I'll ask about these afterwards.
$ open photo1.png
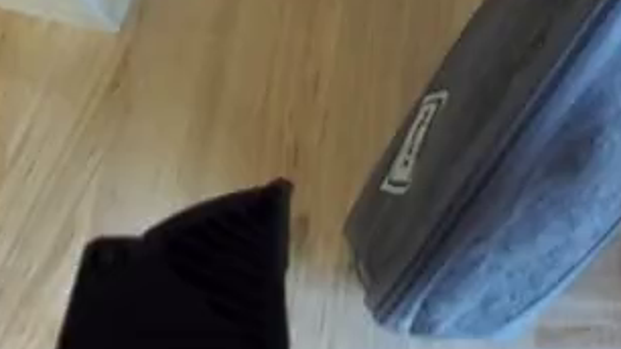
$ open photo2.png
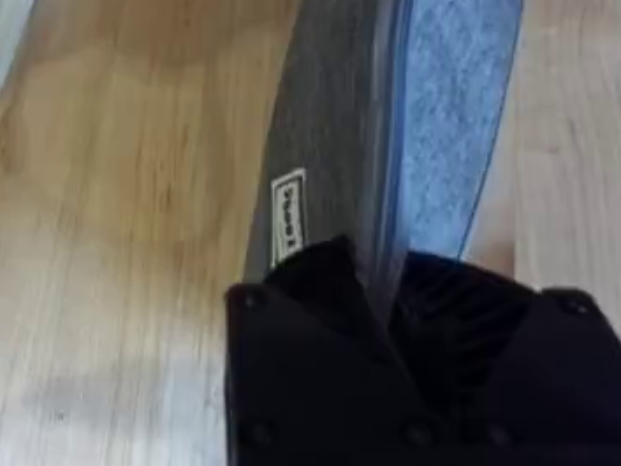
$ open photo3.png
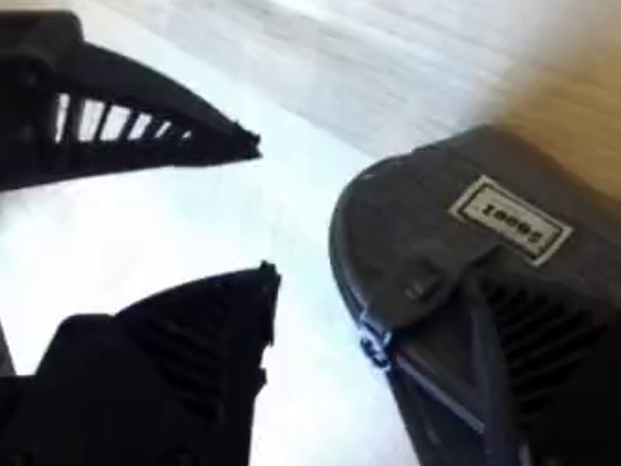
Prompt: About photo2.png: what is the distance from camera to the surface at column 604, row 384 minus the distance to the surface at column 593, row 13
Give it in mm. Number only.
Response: -187

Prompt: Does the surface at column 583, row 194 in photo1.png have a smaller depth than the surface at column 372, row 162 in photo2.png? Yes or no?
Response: no

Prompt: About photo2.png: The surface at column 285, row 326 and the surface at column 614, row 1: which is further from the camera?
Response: surface at column 614, row 1

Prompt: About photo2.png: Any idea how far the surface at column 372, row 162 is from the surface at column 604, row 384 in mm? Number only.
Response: 69

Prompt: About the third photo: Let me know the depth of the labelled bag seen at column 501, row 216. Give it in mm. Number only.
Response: 230

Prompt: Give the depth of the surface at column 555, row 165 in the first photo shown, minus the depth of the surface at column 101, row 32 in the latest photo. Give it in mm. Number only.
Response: -223

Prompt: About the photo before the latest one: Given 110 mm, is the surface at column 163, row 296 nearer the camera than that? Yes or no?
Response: no

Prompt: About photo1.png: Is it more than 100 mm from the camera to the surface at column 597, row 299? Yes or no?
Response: yes

